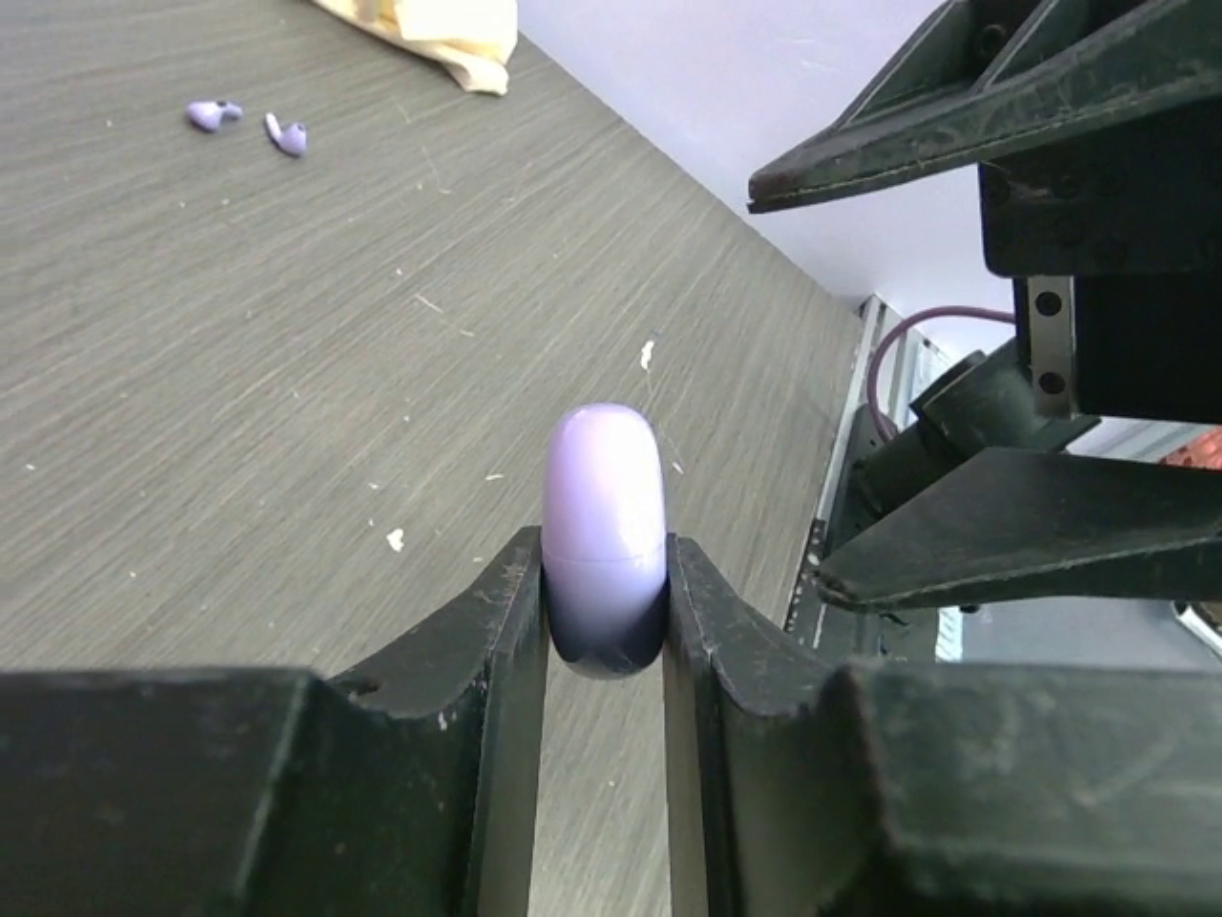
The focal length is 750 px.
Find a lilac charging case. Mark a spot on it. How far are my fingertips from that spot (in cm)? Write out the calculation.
Where the fingertips would meet: at (600, 546), depth ≈ 14.9 cm
Lilac charging case: at (604, 497), depth ≈ 11.5 cm
Ahead = object depth - fingertip depth = 11.5 - 14.9 = -3.4 cm
Right of the fingertips ≈ 0.1 cm
Down from the fingertips ≈ -1.1 cm
Distance = √(ahead² + right² + down²) = √((-3.4)² + 0.1² + (-1.1)²) = 3.6 cm
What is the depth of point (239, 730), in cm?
3.3
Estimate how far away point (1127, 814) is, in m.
0.030
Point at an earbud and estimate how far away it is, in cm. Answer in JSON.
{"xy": [205, 115], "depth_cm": 39.1}
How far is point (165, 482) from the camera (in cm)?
28.1
